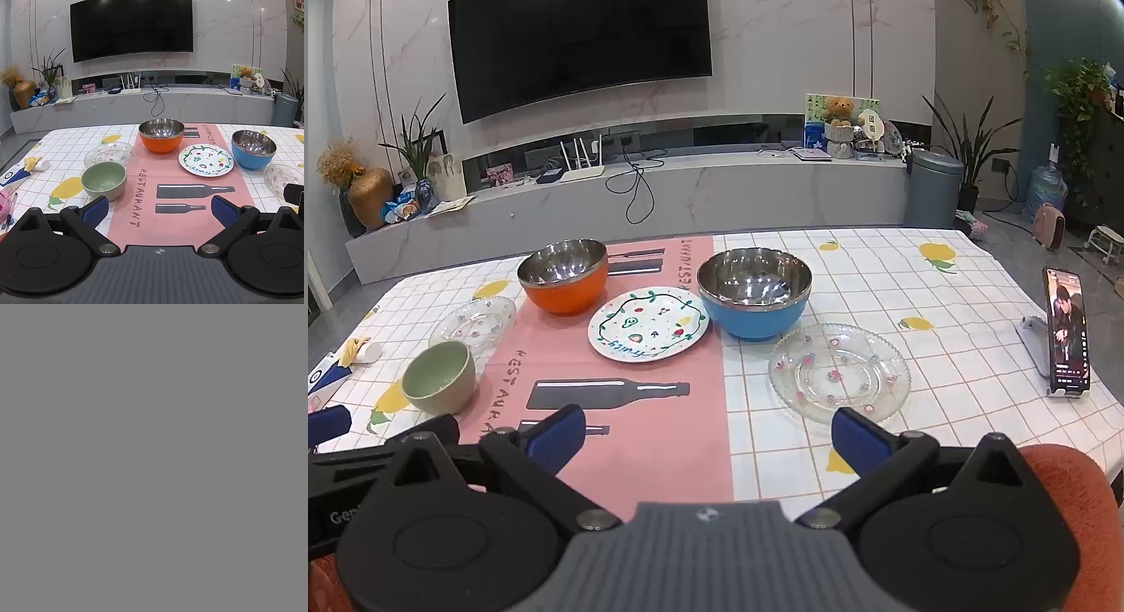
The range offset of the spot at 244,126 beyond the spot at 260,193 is 0.29 metres.
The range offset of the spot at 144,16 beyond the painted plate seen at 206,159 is 0.78 metres.
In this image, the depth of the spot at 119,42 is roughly 1.36 metres.
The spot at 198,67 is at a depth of 1.53 metres.
